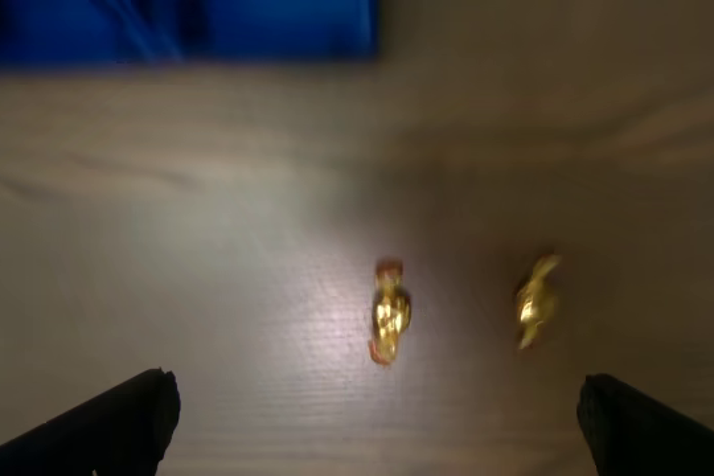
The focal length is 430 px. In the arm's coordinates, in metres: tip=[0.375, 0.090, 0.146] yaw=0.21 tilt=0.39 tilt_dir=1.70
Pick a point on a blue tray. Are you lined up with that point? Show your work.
Blue tray: pixel (19, 32)
Going straight down, the gripper lands at: (377, 264)
Offset right in the image ≈ -0.191 m
Offset up in the image ≈ 0.122 m
Image right, in the arm's axes = (cos(yaw), sin(yaw)) = (cos(0.21), sin(0.21)) = (0.978, 0.208)
Image up, in the arm's axes = (-sin(yaw), cos(yaw)) = (-0.208, 0.978)
Move = offset right · image right + offset up · image up = -0.191 · (0.978, 0.208) + 0.122 · (-0.208, 0.978) = (-0.212, 0.080) m
Target = tip + move = (0.375, 0.090) + (-0.212, 0.080) = (0.163, 0.170) m
Length of the move = √((-0.212)² + 0.080²) = 0.227 m
Lined up (within 0.02 m)? 0.227 ≥ 0.02, so no
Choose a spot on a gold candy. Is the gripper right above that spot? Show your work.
Gold candy: pixel (392, 302)
Going straight down, the gripper lands at: (377, 264)
Offset right in the image ≈ 0.010 m
Offset up in the image ≈ -0.022 m
Image right, in the arm's axes = (cos(yaw), sin(yaw)) = (cos(0.21), sin(0.21)) = (0.978, 0.208)
Image up, in the arm's axes = (-sin(yaw), cos(yaw)) = (-0.208, 0.978)
Move = offset right · image right + offset up · image up = 0.010 · (0.978, 0.208) + (-0.022) · (-0.208, 0.978) = (0.014, -0.019) m
Target = tip + move = (0.375, 0.090) + (0.014, -0.019) = (0.389, 0.071) m
Length of the move = √(0.014² + (-0.019)²) = 0.024 m
Lined up (within 0.02 m)? 0.024 ≥ 0.02, so no
